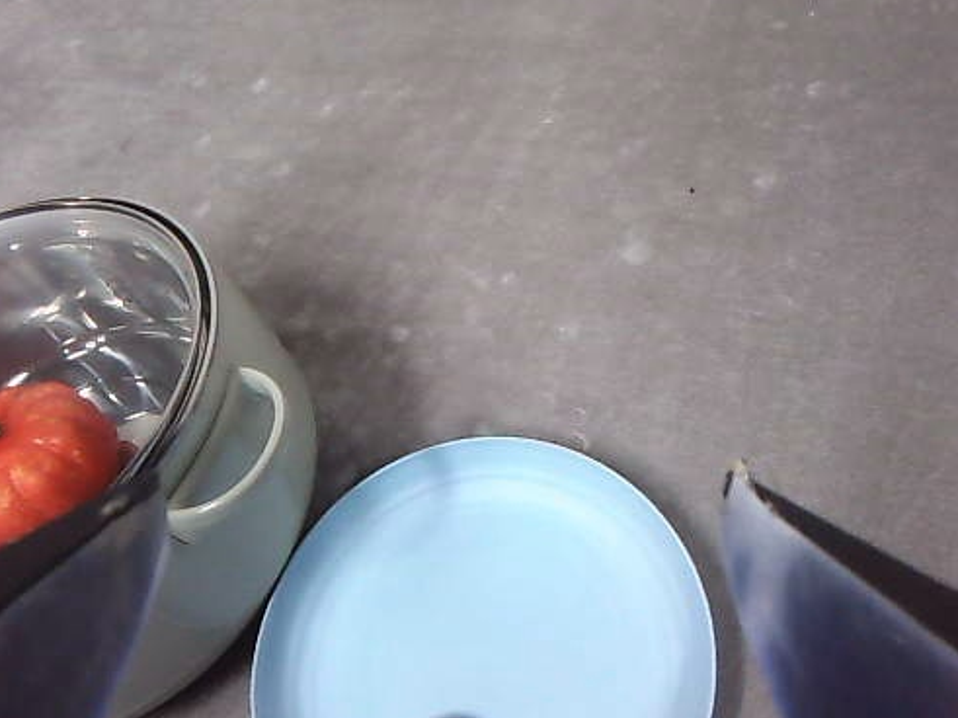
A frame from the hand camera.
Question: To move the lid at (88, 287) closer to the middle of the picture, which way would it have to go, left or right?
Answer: right

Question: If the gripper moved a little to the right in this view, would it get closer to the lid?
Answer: no

